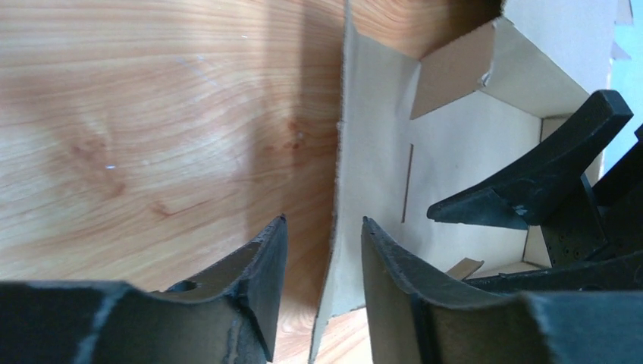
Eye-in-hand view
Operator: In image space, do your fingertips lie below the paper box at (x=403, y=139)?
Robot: Yes.
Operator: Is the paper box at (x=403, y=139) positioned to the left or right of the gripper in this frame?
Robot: It's right for the paper box at (x=403, y=139).
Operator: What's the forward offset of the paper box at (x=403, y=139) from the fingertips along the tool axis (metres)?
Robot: Something like 0.097 metres.
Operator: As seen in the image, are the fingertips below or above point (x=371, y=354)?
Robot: In the image, the fingertips are above point (x=371, y=354).
